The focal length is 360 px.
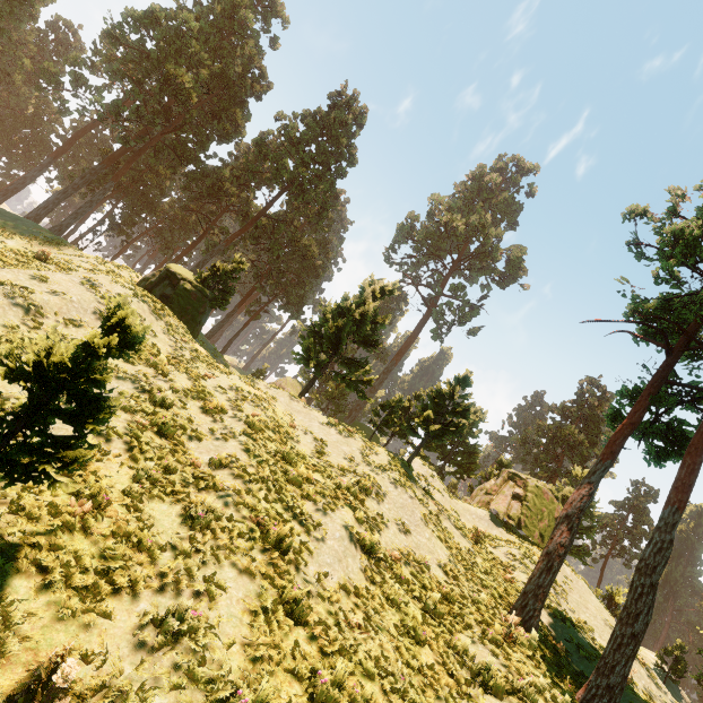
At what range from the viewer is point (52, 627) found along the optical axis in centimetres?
456

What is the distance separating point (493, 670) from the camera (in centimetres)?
724

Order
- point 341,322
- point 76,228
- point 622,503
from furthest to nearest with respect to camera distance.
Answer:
point 622,503, point 76,228, point 341,322

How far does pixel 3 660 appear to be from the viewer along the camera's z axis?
13.1ft

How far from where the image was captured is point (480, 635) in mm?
9489

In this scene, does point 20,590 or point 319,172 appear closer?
point 20,590

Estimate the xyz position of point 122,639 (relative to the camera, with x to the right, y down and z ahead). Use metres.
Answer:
(-3.09, 3.88, 4.93)

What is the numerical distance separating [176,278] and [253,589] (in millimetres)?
20000

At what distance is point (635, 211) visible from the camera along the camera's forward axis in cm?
1535

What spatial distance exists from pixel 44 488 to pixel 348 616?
6143 millimetres

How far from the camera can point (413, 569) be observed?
11346 mm

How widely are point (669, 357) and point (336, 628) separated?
15243 millimetres

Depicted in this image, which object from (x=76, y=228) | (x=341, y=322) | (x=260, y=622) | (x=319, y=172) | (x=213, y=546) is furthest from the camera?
(x=76, y=228)

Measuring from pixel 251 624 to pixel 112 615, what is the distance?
6.77 ft

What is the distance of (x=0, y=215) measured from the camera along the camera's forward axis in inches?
1252

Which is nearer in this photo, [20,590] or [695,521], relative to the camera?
[20,590]

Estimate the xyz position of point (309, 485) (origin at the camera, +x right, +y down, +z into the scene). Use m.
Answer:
(-1.25, 3.93, 10.66)

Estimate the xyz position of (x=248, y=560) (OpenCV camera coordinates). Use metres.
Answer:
(-2.02, 4.07, 7.11)

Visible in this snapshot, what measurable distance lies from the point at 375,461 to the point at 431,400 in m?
5.64

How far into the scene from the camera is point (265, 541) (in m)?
7.76

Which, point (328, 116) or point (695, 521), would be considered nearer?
point (328, 116)

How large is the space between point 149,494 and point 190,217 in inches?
2145

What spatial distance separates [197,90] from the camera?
126ft
